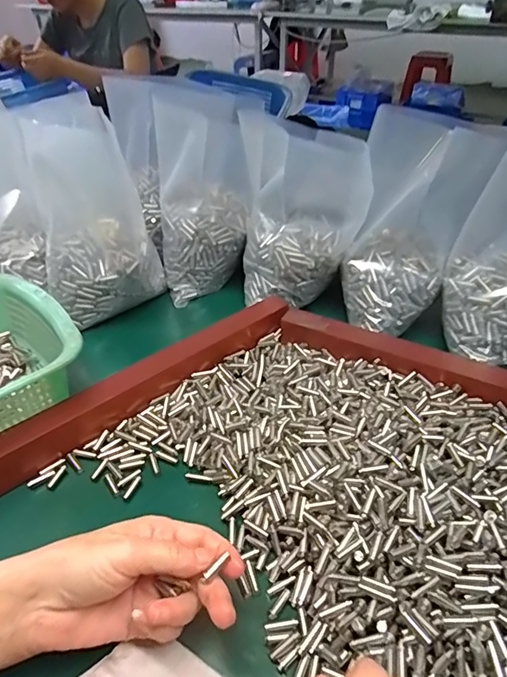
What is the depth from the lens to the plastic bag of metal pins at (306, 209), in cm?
52.4
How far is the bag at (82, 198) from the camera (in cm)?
52.2
